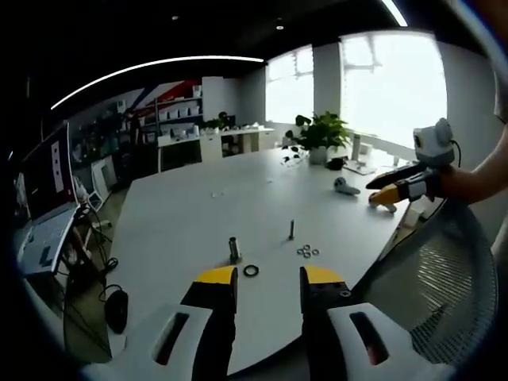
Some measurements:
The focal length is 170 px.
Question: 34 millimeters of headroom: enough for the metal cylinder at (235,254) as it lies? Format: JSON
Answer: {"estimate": false}

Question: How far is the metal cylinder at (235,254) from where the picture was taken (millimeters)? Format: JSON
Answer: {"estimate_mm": 354}

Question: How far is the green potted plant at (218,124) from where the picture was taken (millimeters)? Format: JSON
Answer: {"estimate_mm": 3166}

